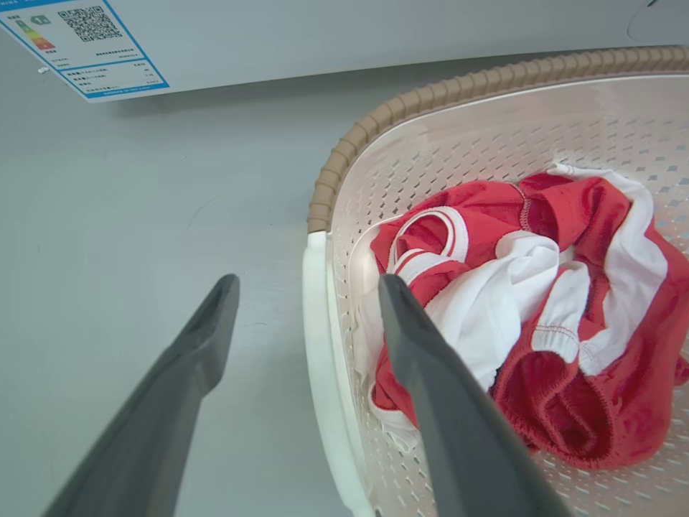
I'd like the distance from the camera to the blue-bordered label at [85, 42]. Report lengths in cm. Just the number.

21.6

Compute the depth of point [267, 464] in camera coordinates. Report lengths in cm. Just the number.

27.0

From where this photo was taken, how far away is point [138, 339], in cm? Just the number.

27.9

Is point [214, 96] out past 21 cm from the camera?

yes

